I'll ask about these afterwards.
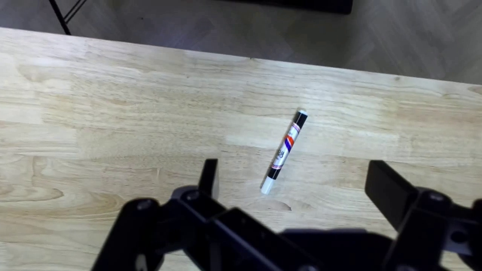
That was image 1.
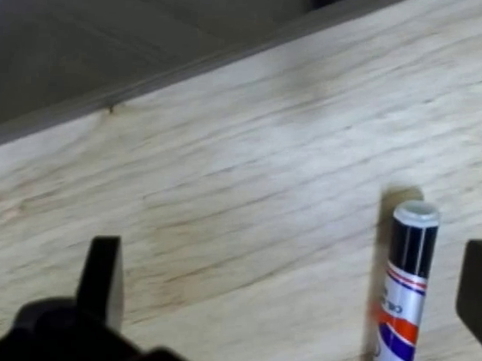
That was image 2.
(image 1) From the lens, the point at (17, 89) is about 418 mm away.
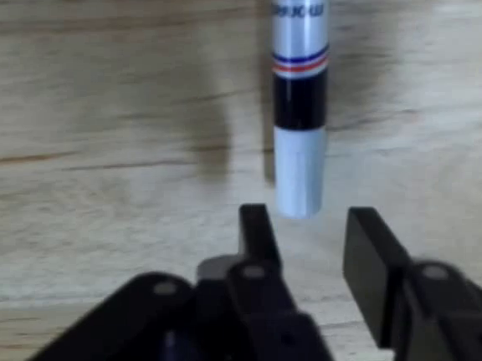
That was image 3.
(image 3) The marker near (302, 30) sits 153 mm from the camera.
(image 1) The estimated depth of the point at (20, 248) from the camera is 458 mm.
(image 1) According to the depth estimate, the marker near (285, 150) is 430 mm from the camera.
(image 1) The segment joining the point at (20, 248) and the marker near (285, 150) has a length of 466 mm.
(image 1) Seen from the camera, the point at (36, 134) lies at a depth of 429 mm.
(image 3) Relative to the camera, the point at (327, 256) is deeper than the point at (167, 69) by 37 mm.
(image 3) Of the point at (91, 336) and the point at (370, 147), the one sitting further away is the point at (370, 147).
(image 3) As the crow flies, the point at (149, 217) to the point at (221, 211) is 23 mm.
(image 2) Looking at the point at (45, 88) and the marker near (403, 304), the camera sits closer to the marker near (403, 304).
